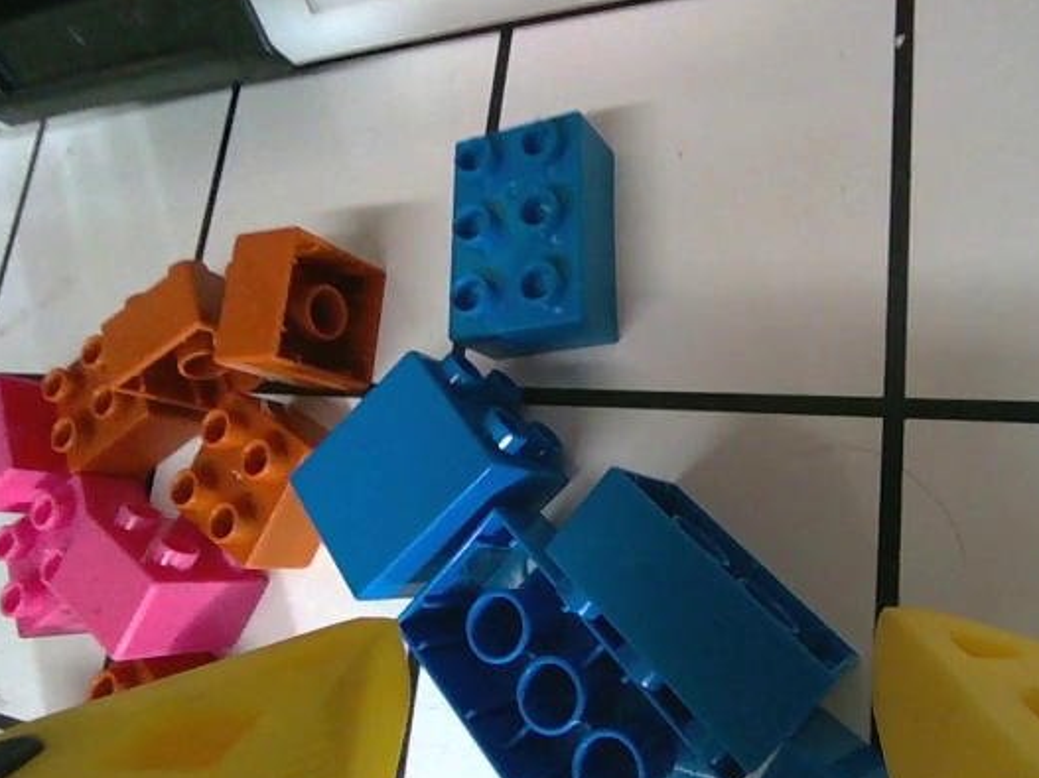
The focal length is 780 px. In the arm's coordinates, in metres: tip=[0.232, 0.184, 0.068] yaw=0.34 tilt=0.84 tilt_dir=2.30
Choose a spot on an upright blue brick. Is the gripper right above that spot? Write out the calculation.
Upright blue brick: at (531, 233)
Going straight down, the gripper lands at: (710, 643)
Gap right in the picture ≈ -0.037 m
Gap up in the picture ≈ 0.081 m
Picture right, in the arm's axes = (cos(yaw), sin(yaw)) = (cos(0.34), sin(0.34)) = (0.943, 0.333)
Picture up, in the arm's axes = (-sin(yaw), cos(yaw)) = (-0.333, 0.943)
Move = gap right * picture right + gap up * picture up = -0.037 * (0.943, 0.333) + 0.081 * (-0.333, 0.943) = (-0.062, 0.064) m
New position = tip + move = (0.232, 0.184) + (-0.062, 0.064) = (0.170, 0.248) m
Distance to move = sqrt((-0.062)^2 + 0.064^2) = 0.089 m
Lined up (within 0.02 m)? 0.089 >= 0.02, so no
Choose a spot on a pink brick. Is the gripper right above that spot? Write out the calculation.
Pink brick: at (127, 568)
Going straight down, the gripper lands at: (710, 643)
Gap right in the picture ≈ -0.134 m
Gap up in the picture ≈ 0.015 m
Picture right, in the arm's axes = (cos(yaw), sin(yaw)) = (cos(0.34), sin(0.34)) = (0.943, 0.333)
Picture up, in the arm's axes = (-sin(yaw), cos(yaw)) = (-0.333, 0.943)
Move = gap right * picture right + gap up * picture up = -0.134 * (0.943, 0.333) + 0.015 * (-0.333, 0.943) = (-0.131, -0.030) m
New position = tip + move = (0.232, 0.184) + (-0.131, -0.030) = (0.101, 0.154) m
Distance to move = sqrt((-0.131)^2 + (-0.030)^2) = 0.134 m
Lined up (within 0.02 m)? 0.134 >= 0.02, so no
